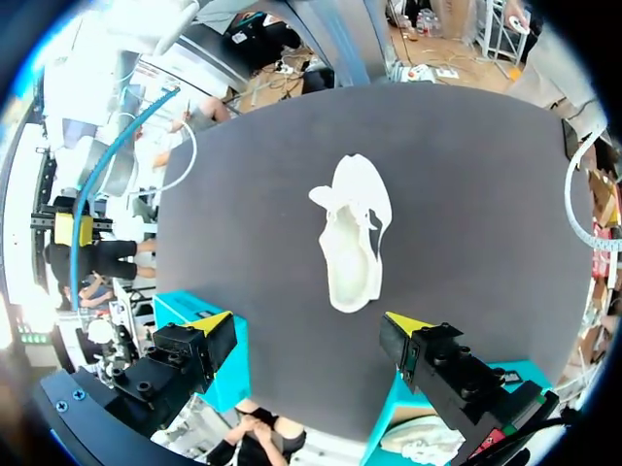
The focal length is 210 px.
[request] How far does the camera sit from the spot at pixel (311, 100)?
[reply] Depth: 0.467 m.
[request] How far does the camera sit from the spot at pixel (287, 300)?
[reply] Depth: 0.472 m.
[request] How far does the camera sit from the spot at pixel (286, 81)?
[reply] Depth: 1.467 m.
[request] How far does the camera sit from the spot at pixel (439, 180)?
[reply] Depth: 0.336 m.
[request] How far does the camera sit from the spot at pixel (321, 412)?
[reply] Depth: 0.414 m.
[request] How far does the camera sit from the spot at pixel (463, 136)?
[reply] Depth: 0.307 m.
